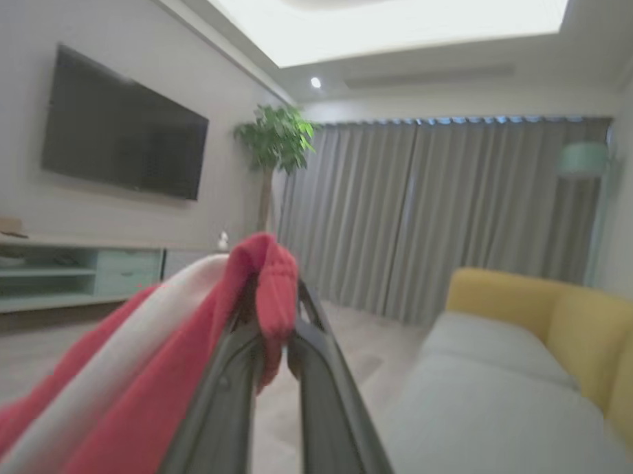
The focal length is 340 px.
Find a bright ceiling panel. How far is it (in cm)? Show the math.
Position in the image: (384, 12)
Opposite edges: (231, 23), (561, 23)
Size in pixels = 561 - 231 = 330 px
Physical size ≈ 225.7 cm
Distance = focal length · physical size / size in pixels = 340 · 225.7 / 330 = 232.5 cm
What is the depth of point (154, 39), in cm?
240.6
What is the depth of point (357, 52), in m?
2.801
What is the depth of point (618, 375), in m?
1.050
